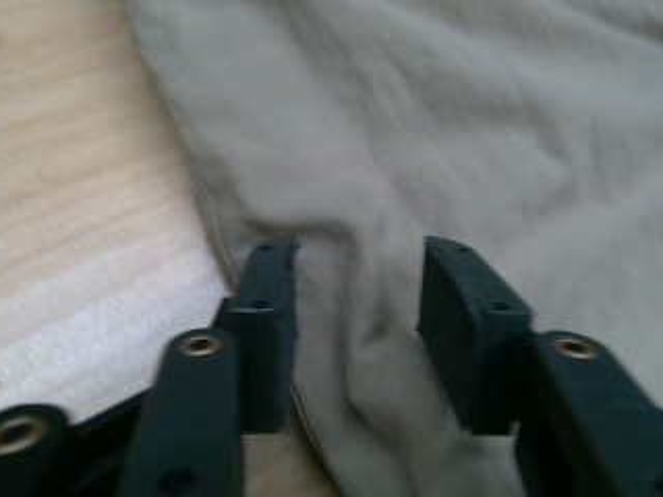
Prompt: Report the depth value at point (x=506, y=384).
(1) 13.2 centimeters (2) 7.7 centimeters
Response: 2

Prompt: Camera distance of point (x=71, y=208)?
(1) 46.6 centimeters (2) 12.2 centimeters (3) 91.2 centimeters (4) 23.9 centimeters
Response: 2

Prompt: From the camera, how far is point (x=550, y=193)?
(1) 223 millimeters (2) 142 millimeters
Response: 2

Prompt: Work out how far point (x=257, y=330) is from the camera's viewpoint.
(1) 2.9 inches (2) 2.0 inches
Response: 1

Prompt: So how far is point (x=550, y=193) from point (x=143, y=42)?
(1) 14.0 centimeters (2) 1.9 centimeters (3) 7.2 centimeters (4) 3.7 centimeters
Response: 1

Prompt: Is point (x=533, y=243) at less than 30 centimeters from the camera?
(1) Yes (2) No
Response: 1

